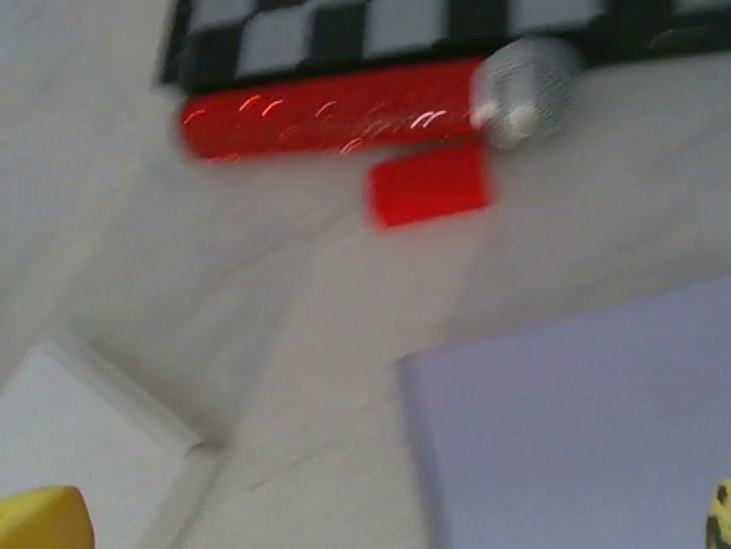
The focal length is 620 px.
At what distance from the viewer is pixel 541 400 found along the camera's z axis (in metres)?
0.280

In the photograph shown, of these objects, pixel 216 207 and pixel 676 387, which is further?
pixel 216 207

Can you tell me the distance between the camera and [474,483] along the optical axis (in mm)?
269

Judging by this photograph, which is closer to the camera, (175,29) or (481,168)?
(481,168)

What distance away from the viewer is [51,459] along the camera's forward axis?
0.374 metres

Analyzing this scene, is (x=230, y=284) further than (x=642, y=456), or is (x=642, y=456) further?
(x=230, y=284)

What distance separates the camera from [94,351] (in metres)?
0.390

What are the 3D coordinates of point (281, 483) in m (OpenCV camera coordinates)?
(-0.043, 0.108, 0.323)

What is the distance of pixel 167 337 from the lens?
1.232ft

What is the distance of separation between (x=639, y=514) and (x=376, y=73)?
0.252m

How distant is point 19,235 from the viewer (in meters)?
0.445

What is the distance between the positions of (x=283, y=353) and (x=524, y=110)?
0.180 meters

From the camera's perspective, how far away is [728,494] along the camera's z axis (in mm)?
87

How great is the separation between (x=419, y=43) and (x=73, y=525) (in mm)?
298

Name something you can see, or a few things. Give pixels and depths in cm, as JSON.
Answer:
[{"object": "red bar", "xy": [330, 121], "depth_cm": 34.6}]

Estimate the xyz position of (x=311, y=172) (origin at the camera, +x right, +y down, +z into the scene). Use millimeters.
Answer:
(-32, -62, 379)

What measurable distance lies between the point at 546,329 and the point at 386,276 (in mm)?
94

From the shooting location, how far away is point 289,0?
0.374 meters
